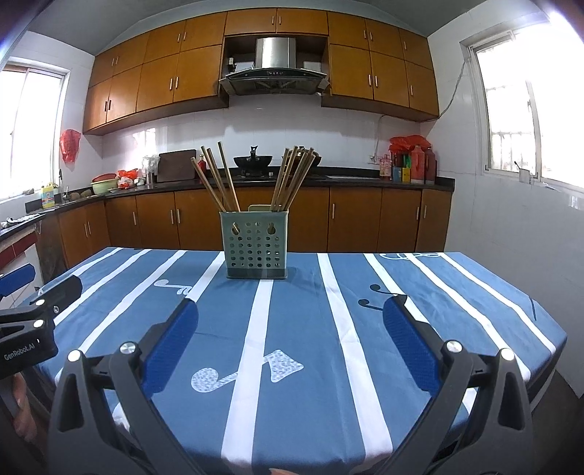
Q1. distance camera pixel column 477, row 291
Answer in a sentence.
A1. The depth is 36.4 cm.

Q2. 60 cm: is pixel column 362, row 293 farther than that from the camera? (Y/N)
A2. N

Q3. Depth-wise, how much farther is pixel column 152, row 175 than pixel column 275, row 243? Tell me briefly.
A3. 140.0 cm more distance.

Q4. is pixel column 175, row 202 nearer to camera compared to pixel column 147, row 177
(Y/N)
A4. Y

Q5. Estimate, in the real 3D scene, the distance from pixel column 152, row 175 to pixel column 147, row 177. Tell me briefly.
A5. Roughly 5.5 cm.

